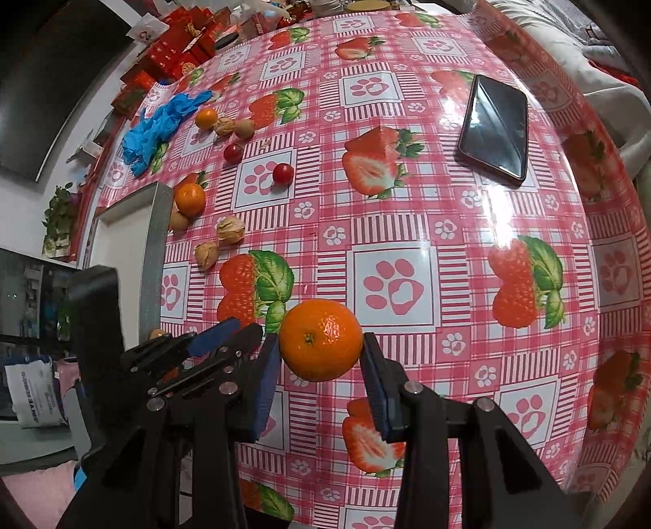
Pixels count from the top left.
how far away is the phone seen at 494,126 from the camera in this shot
7.0 in
If you stretched a string from the surface at 216,264 straight to the surface at 154,432, how long would it be?
8.7 in
Is the surface at 216,264 more remote from the camera than the surface at 356,447?
yes
